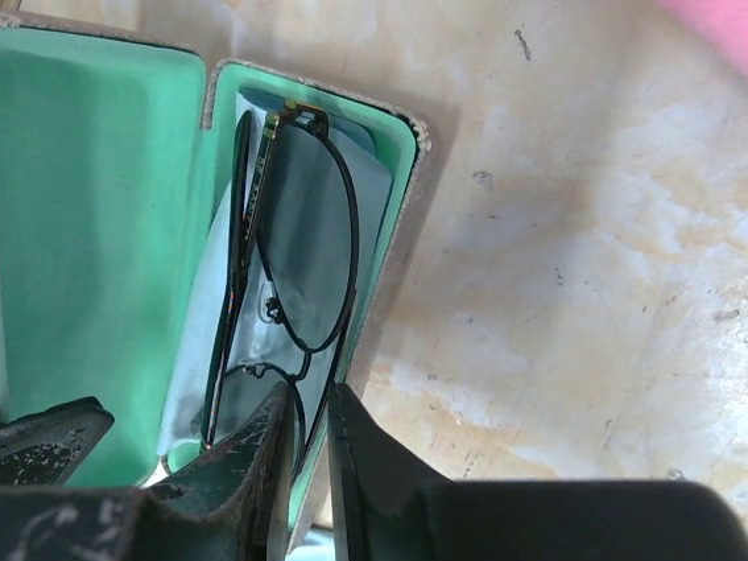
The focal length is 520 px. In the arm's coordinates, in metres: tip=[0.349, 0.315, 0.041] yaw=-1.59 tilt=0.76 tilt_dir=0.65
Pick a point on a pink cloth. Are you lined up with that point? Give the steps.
Pink cloth: at (719, 20)
Going straight down, the gripper lands at: (327, 380)
Gap right in the picture ≈ 0.078 m
Gap up in the picture ≈ 0.088 m
Picture right, in the arm's axes = (cos(yaw), sin(yaw)) = (cos(-1.59), sin(-1.59)) = (-0.019, -1.000)
Picture up, in the arm's axes = (-sin(yaw), cos(yaw)) = (1.000, -0.019)
Move = gap right · picture right + gap up · picture up = 0.078 · (-0.019, -1.000) + 0.088 · (1.000, -0.019) = (0.087, -0.080) m
New position = tip + move = (0.349, 0.315) + (0.087, -0.080) = (0.436, 0.235) m
Distance to move = √(0.087² + (-0.080)²) = 0.118 m
Lined up (within 0.02 m)? 0.118 ≥ 0.02, so no
